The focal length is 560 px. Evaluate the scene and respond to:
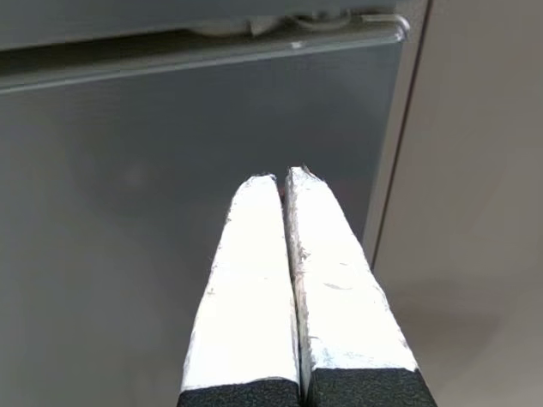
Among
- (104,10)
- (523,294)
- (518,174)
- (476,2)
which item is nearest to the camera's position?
(104,10)

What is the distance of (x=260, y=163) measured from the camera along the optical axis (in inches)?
8.73

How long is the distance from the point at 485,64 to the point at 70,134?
257mm

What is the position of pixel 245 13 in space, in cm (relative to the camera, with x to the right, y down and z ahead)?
(-0.9, -6.1, 18.1)

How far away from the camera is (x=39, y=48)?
0.603 ft

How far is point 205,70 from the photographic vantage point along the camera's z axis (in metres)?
0.189

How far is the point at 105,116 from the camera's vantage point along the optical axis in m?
0.192

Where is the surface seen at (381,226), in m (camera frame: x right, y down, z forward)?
(0.082, 0.018, 0.431)

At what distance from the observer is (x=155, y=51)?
185 millimetres

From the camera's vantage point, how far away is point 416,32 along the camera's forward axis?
31.8 cm

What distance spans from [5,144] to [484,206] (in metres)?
0.359

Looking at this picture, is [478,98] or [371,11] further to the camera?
[478,98]

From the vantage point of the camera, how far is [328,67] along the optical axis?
0.200 m

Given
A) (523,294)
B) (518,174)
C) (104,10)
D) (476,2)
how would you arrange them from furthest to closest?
(523,294) → (518,174) → (476,2) → (104,10)

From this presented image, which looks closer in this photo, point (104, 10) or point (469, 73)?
point (104, 10)

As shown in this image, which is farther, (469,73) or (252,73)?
(469,73)

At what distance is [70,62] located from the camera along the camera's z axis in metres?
0.182

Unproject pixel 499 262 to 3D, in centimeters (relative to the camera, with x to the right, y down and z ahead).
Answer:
(19.9, 5.3, 50.3)

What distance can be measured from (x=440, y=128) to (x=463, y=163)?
4.3cm

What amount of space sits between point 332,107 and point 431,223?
25.7cm

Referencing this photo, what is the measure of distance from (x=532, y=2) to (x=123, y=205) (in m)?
0.254

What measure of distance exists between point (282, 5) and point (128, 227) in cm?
10.6

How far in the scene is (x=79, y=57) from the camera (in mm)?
183
